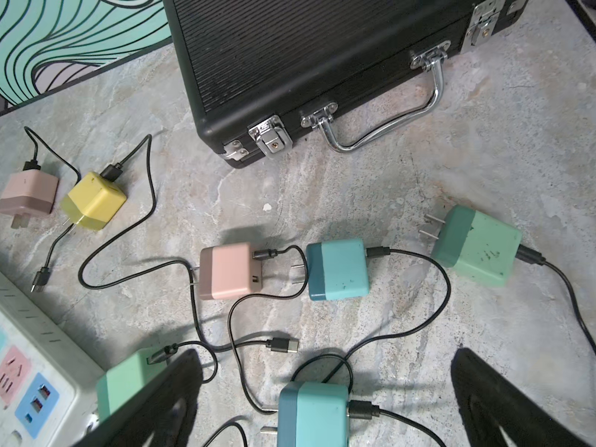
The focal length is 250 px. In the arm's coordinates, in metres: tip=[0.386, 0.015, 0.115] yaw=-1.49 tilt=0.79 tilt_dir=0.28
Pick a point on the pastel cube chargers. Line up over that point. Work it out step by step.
Pastel cube chargers: at (339, 268)
Spot straight below the gripper: (348, 335)
Offset right in the image ≈ -0.003 m
Offset up in the image ≈ 0.044 m
Image right, in the arm's axes = (cos(yaw), sin(yaw)) = (cos(-1.49), sin(-1.49)) = (0.081, -0.997)
Image up, in the arm's axes = (-sin(yaw), cos(yaw)) = (0.997, 0.081)
Move = offset right × image right + offset up × image up = -0.003 × (0.081, -0.997) + 0.044 × (0.997, 0.081) = (0.044, 0.007) m
Goal = tip + move = (0.386, 0.015) + (0.044, 0.007) = (0.430, 0.022) m
Distance to move = √(0.044² + 0.007²) = 0.045 m
Lined up before moving (within 0.02 m)? 0.045 ≥ 0.02, so no
